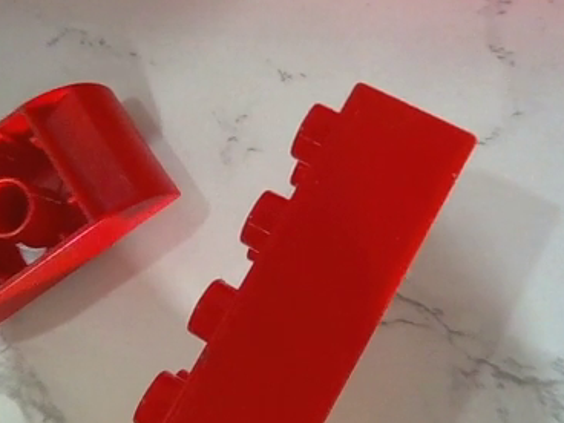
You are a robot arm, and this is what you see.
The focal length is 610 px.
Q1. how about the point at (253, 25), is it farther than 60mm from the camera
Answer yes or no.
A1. yes

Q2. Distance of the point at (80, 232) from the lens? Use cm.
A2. Relative to the camera, the point at (80, 232) sits at a depth of 12cm.

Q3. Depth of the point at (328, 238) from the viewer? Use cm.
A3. The camera sees the point at (328, 238) at a depth of 8cm.

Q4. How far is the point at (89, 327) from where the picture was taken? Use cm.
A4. From the lens, the point at (89, 327) is about 14cm away.

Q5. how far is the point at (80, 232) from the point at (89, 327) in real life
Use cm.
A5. The vector from the point at (89, 327) to the point at (80, 232) has a length of 3cm.

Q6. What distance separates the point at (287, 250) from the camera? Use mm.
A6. The point at (287, 250) lies at roughly 82mm from the camera.

